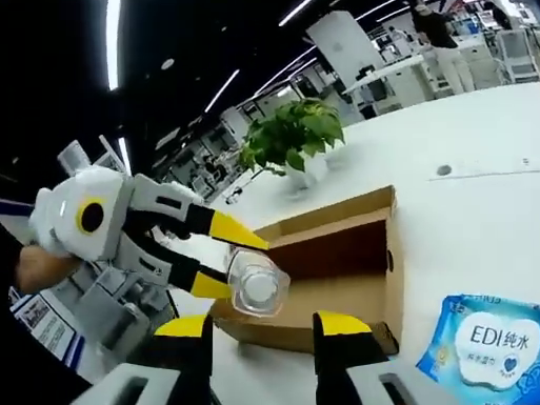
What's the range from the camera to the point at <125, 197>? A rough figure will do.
16 centimetres
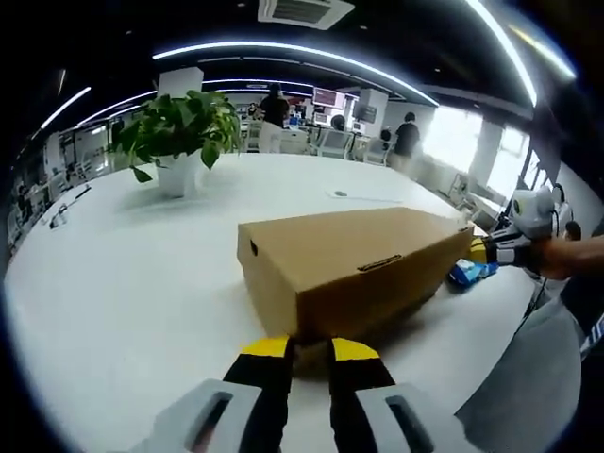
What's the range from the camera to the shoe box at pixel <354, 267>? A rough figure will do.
11 centimetres
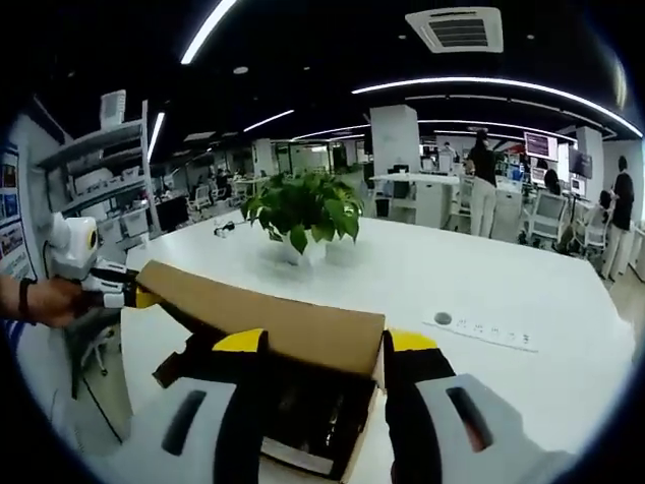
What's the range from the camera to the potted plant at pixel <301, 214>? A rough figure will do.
58 centimetres
